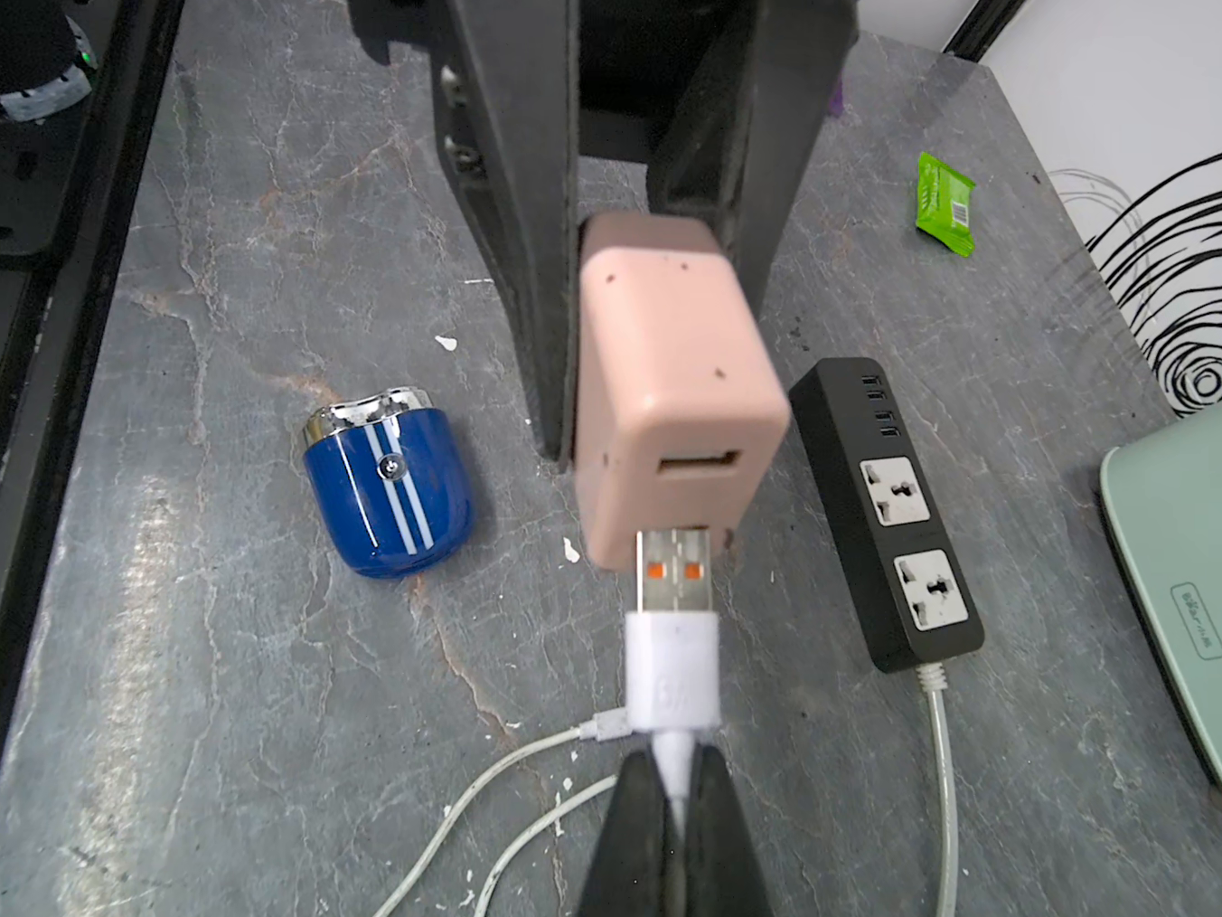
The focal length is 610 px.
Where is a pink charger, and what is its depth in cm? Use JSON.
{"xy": [684, 410], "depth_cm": 7.9}
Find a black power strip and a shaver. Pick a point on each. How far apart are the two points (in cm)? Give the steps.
Black power strip: pixel (919, 621), depth ≈ 29.5 cm
Shaver: pixel (383, 459), depth ≈ 23.9 cm
Gap across the image ≈ 24.6 cm
Depth gap = 29.5 - 23.9 = 5.6 cm
Straight-line distance = √(gap across the image² + depth gap²) = √(24.6² + 5.6²) = 25.2 cm
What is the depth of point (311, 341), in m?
0.28
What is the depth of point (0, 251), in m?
0.24
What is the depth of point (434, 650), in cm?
24.6
